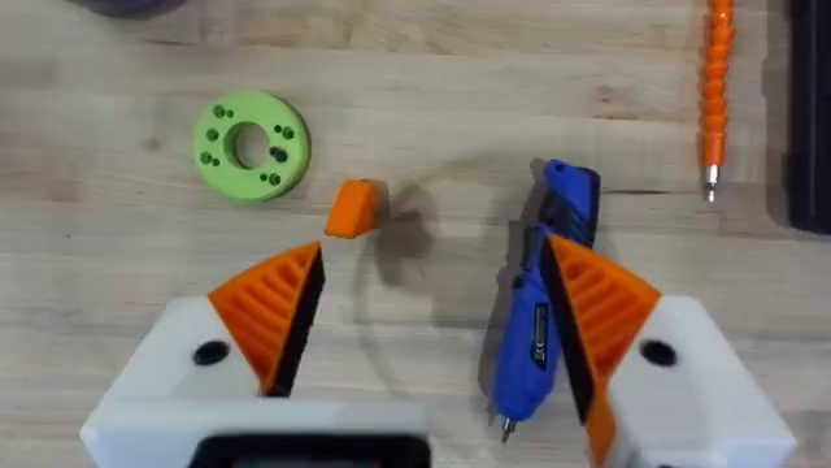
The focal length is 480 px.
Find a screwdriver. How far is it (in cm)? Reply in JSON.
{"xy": [566, 219], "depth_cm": 35.8}
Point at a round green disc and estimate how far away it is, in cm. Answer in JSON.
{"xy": [243, 108], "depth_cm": 37.5}
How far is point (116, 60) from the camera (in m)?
0.395
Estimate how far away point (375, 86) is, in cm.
39.2
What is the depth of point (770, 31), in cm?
38.3
